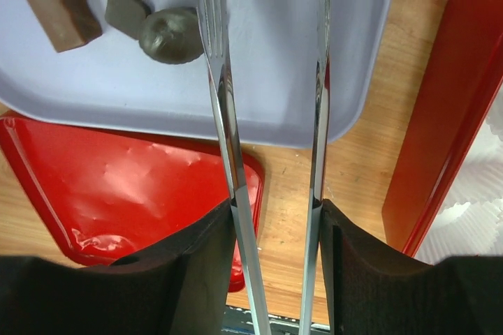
am i left of the red box at pixel column 443, row 118
=> yes
find the forward offset of the red box at pixel column 443, row 118 from the fingertips along the gripper's axis
(in m)
=> 0.022 m
